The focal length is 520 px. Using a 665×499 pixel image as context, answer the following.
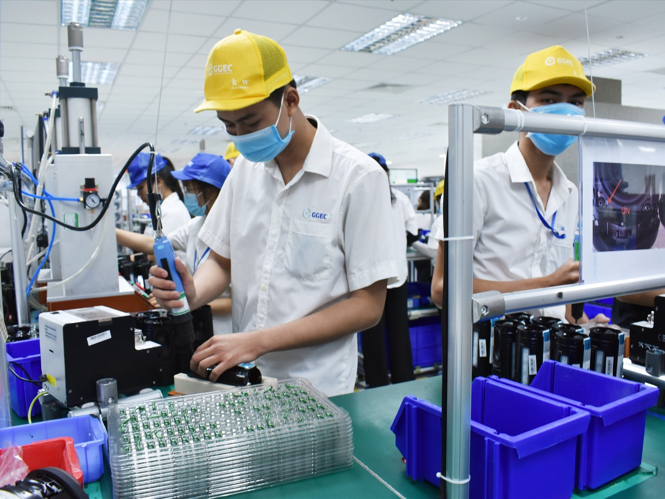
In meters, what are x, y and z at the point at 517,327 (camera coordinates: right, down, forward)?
(0.41, 0.17, 1.14)

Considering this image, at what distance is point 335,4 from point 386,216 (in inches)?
152

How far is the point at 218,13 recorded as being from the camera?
4.72m

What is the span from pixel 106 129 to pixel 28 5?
596 centimetres

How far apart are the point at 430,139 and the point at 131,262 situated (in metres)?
10.7

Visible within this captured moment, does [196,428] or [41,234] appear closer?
[196,428]

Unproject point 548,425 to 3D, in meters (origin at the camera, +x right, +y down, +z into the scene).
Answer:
(0.31, 0.25, 0.74)

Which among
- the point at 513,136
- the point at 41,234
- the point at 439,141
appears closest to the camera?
the point at 41,234

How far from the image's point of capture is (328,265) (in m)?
1.39

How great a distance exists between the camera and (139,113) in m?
8.82

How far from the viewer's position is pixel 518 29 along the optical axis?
210 inches

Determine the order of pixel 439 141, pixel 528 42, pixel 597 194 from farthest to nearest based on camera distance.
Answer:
pixel 439 141 → pixel 528 42 → pixel 597 194

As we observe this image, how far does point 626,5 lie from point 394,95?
3.90 metres

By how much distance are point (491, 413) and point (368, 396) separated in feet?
1.20

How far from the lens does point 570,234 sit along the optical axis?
1.72m

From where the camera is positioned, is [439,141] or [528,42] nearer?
[528,42]

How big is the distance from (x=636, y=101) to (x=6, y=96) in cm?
1014

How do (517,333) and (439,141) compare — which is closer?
(517,333)

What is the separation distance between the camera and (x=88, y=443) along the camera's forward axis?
86cm

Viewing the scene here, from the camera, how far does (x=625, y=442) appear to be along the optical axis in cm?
85

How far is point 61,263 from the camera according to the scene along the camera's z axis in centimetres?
173

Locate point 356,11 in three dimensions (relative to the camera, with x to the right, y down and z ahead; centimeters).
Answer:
(22, -219, 480)

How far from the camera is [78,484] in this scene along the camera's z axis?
2.12 ft
